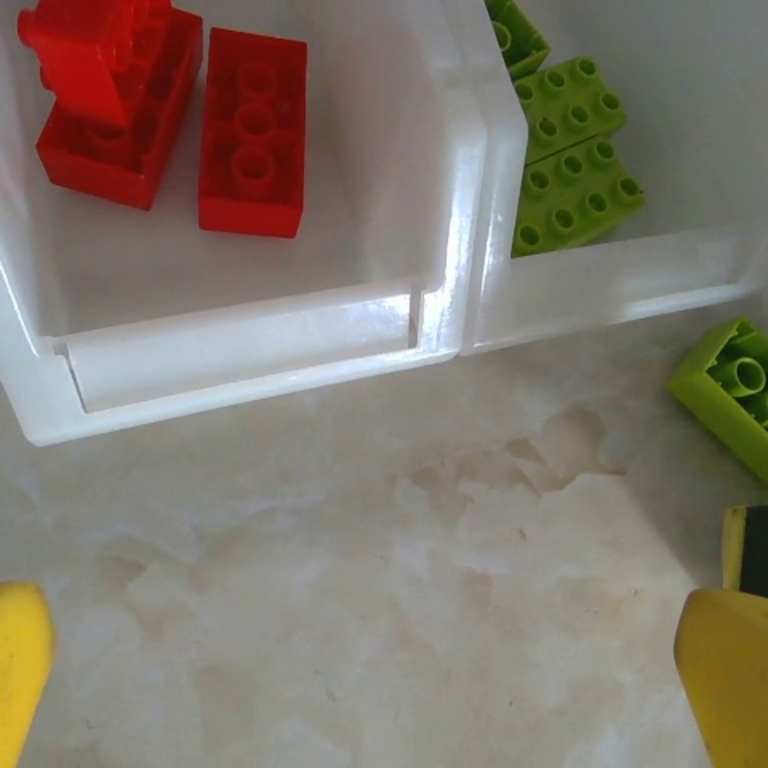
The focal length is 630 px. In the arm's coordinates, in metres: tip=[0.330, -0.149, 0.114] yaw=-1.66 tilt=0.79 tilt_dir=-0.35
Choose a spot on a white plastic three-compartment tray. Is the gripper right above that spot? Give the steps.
White plastic three-compartment tray: pixel (244, 327)
Where the gripper would land: (274, 601)
Offset right in the picture ≈ -0.017 m
Offset up in the picture ≈ 0.067 m
Picture right, in the arm's axes = (cos(yaw), sin(yaw)) = (cos(-1.66), sin(-1.66)) = (-0.089, -0.996)
Picture up, in the arm's axes = (-sin(yaw), cos(yaw)) = (0.996, -0.089)
Move = offset right × picture right + offset up × picture up = -0.017 × (-0.089, -0.996) + 0.067 × (0.996, -0.089) = (0.068, 0.011) m
Target = tip + move = (0.330, -0.149) + (0.068, 0.011) = (0.398, -0.138) m
Distance to move = √(0.068² + 0.011²) = 0.069 m
Lined up (within 0.02 m)? 0.069 ≥ 0.02, so no
